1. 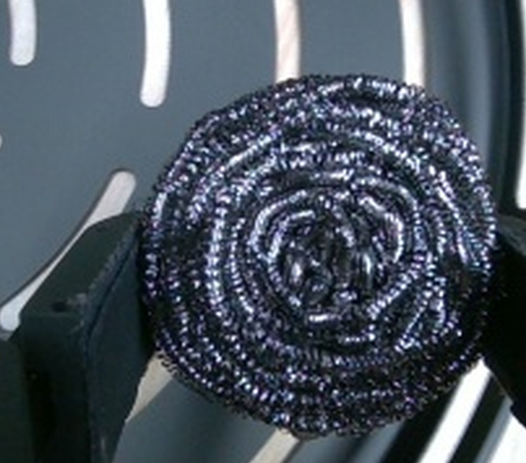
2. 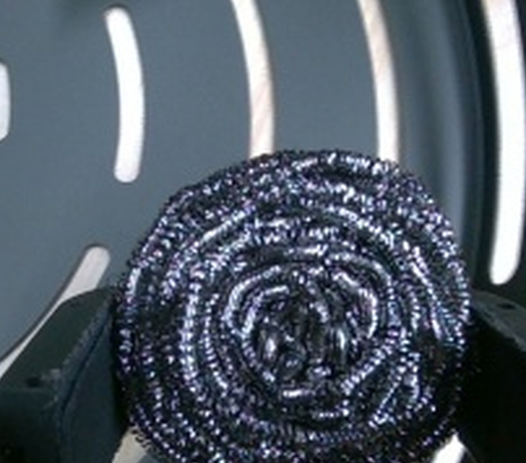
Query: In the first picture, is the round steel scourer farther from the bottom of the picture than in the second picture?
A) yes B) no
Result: A) yes
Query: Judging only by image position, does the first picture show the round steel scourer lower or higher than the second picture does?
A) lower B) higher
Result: B) higher
